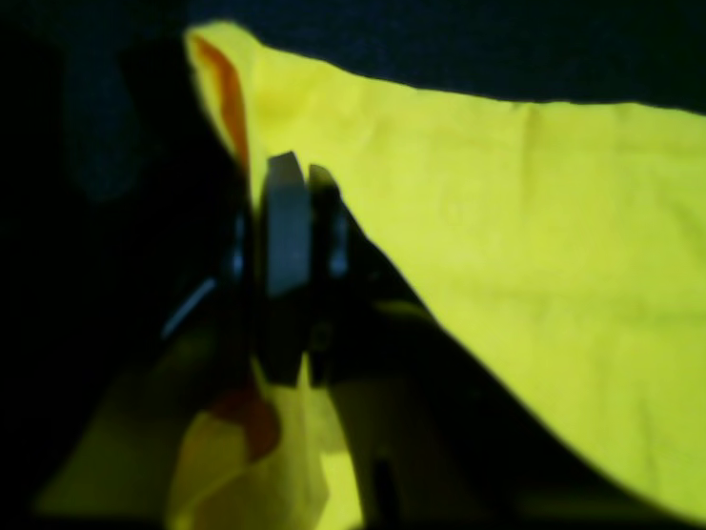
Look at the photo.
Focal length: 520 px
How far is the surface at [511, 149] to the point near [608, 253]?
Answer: 0.043 meters or so.
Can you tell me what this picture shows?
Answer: A blurry, dimly lit close-up shows a dark gripper at the edge of a creased yellow cloth with a bit of orange showing at its folded corner, against a very dark background.
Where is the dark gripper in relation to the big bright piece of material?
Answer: The gripper is at the edge of the yellow cloth, partly in front of it.
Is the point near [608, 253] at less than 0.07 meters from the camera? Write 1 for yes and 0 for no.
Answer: 0
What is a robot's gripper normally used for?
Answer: Grasping and holding things
